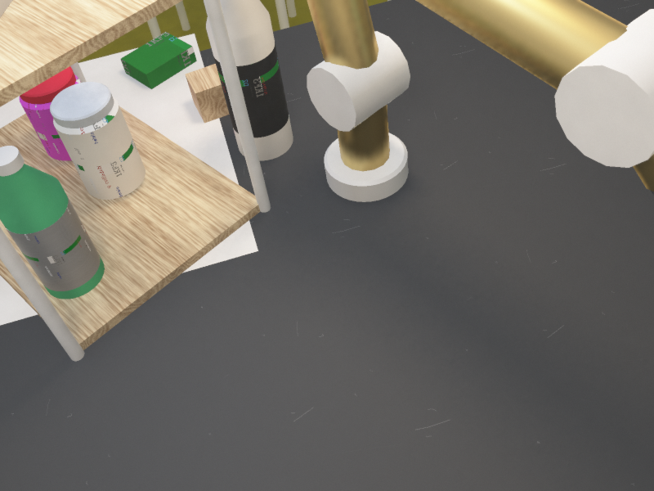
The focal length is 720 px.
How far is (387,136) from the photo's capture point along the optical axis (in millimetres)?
854

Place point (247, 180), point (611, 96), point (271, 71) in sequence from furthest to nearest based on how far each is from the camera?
point (247, 180) > point (271, 71) > point (611, 96)

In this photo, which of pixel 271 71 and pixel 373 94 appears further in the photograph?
pixel 271 71

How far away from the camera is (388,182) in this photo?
86.5cm

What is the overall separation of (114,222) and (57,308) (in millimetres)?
136

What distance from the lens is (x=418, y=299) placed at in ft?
2.559

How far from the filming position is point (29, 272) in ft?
2.216

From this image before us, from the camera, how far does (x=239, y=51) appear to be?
0.830 meters

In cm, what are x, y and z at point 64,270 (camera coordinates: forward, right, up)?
(78.5, -28.7, -2.7)

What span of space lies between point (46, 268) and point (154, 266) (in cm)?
11.9

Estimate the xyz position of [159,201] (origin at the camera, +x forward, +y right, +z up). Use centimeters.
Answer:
(90.9, -21.1, 5.5)

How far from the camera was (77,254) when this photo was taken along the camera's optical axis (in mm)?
785

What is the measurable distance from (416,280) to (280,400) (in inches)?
7.97

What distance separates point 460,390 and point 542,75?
31.8cm

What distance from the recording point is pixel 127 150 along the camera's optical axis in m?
0.886

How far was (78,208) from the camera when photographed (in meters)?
0.918

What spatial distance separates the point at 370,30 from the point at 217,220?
0.290 meters

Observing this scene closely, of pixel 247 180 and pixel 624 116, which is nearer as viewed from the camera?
pixel 624 116

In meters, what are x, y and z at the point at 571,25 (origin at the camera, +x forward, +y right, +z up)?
(0.507, 0.172, 0.155)

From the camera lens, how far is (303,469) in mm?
668

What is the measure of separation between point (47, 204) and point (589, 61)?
0.528 m

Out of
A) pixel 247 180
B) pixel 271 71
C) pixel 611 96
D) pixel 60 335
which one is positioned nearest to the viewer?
pixel 611 96

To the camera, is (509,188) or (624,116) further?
(509,188)
